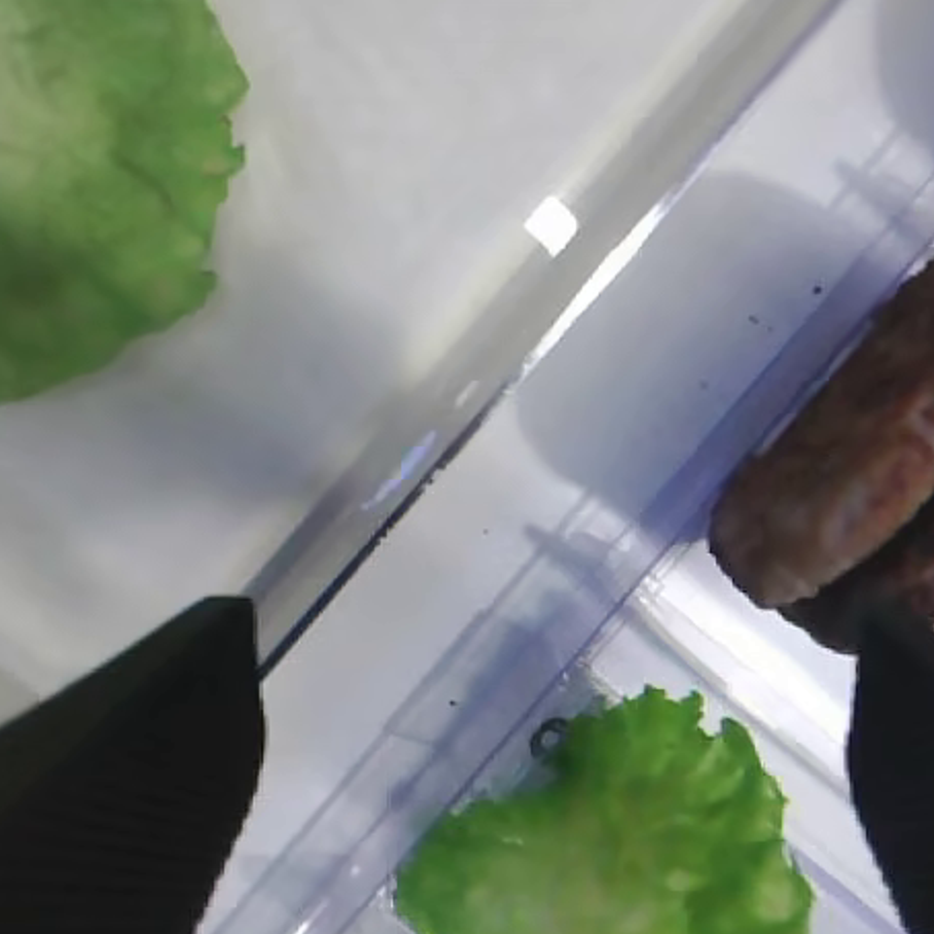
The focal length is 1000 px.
**By how much should the gripper move forward to bring its tips level with the meat patties located at [930, 455]? A rough figure will do. Answer in a sentence.**
The forward distance from the fingertips along the gripper's pointing direction to the meat patties located at [930, 455] is 4 centimeters.

**how much do we shift the wrist sideways to center the fingers on the meat patties located at [930, 455]
A rough figure will do. Answer in a sentence.**
I need to move sideways to line up with the meat patties located at [930, 455], and the move is 6 centimeters right.

